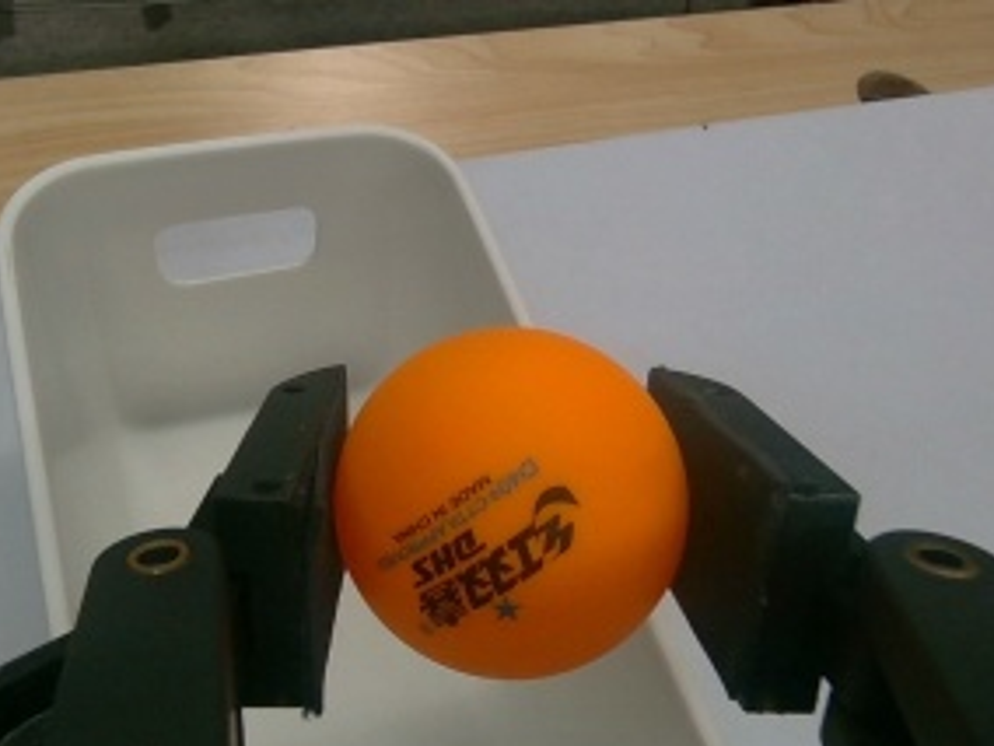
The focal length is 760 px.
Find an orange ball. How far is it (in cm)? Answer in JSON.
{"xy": [512, 502], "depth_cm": 7.8}
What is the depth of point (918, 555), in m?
0.071
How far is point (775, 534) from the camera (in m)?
0.074
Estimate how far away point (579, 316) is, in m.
0.284
